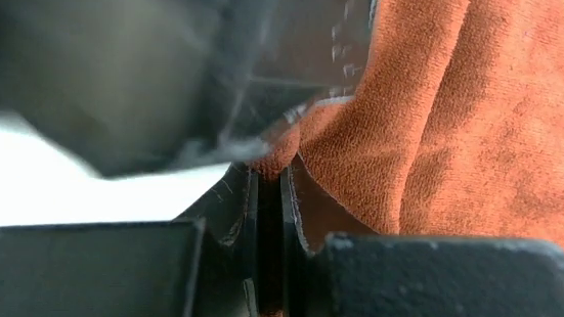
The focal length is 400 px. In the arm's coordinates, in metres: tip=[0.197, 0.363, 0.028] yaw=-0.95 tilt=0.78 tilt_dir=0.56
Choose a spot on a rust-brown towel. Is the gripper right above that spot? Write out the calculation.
Rust-brown towel: at (465, 133)
Where the gripper would land: (268, 146)
Error right in the picture ~ 0.081 m
Error up in the picture ~ 0.006 m
Picture right, in the arm's axes = (cos(yaw), sin(yaw)) = (cos(-0.95), sin(-0.95)) = (0.582, -0.813)
Picture up, in the arm's axes = (-sin(yaw), cos(yaw)) = (0.813, 0.582)
Move = error right * picture right + error up * picture up = 0.081 * (0.582, -0.813) + 0.006 * (0.813, 0.582) = (0.052, -0.062) m
New position = tip + move = (0.197, 0.363) + (0.052, -0.062) = (0.249, 0.301) m
Length of the move = sqrt(0.052**2 + (-0.062)**2) = 0.081 m
Lined up (within 0.02 m)? 0.081 >= 0.02, so no
